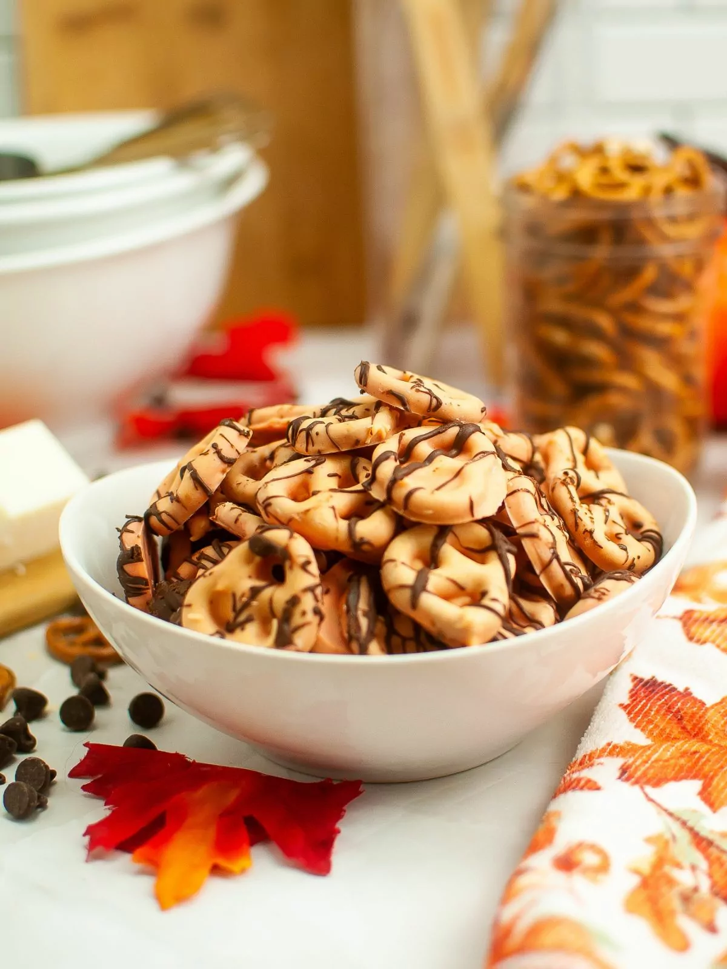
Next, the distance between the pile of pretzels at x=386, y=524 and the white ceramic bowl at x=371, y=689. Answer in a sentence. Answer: A string stretched from the pile of pretzels at x=386, y=524 to the white ceramic bowl at x=371, y=689 would measure 4.7 centimeters.
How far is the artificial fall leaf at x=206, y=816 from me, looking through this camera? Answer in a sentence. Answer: In camera coordinates, the artificial fall leaf at x=206, y=816 has a depth of 42.8 centimeters.
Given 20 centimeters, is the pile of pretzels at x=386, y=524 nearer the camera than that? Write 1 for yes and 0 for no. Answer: 0
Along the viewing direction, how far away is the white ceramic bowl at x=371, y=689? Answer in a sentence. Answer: Measured from the camera, the white ceramic bowl at x=371, y=689 is 39.5 centimeters away.
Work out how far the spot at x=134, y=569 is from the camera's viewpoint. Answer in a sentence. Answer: In this image, the depth of the spot at x=134, y=569 is roughly 44.5 centimeters.
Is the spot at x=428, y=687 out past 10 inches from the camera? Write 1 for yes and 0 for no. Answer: 1
